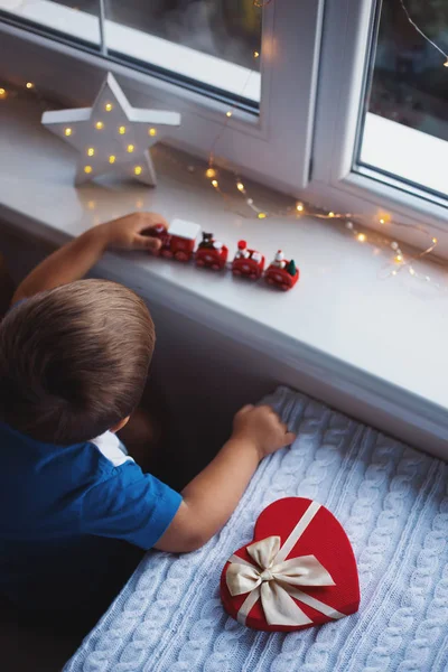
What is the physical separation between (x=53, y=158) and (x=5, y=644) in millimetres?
812

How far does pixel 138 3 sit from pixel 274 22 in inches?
12.2

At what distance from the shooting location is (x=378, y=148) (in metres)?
1.14

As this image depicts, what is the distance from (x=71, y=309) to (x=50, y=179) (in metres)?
0.54

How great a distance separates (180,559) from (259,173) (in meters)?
0.64

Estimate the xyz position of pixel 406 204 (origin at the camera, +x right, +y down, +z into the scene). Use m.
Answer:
(0.27, -0.20, 1.10)

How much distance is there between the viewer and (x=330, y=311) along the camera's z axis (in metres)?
1.08

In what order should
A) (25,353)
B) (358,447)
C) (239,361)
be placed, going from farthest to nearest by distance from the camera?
(239,361), (358,447), (25,353)

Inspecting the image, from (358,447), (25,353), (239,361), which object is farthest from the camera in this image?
(239,361)

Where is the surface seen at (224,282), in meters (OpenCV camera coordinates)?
(0.00, -0.08, 1.13)

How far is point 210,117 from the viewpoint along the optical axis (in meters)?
1.21

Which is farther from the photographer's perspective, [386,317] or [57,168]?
[57,168]

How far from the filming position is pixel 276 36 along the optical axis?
1.04 meters

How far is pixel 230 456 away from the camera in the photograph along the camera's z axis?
3.35 feet

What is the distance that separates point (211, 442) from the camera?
1423 millimetres

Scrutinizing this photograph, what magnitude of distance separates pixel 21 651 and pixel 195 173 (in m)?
0.82

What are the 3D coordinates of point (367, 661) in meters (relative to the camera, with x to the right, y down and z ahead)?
(0.16, 0.36, 0.83)

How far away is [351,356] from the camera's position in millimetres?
1021

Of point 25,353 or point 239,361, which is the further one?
point 239,361

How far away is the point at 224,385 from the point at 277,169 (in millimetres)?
385

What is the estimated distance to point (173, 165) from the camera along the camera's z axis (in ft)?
4.31

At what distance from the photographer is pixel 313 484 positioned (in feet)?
3.26

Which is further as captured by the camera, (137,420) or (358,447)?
(137,420)
